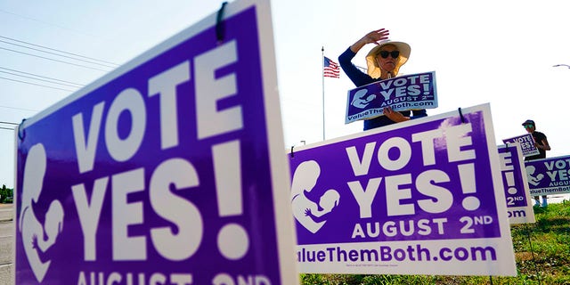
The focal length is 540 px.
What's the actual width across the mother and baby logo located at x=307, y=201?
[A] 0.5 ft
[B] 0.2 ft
A
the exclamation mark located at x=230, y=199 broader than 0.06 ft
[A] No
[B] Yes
B
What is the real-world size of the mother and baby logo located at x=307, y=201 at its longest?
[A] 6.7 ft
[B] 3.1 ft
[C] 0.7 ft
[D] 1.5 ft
C
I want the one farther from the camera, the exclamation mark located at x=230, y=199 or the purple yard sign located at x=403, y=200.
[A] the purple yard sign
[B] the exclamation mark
A
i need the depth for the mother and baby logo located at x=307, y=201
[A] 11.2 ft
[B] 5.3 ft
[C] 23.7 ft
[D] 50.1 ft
B
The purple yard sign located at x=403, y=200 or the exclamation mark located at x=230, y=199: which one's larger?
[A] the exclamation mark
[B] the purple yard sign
B
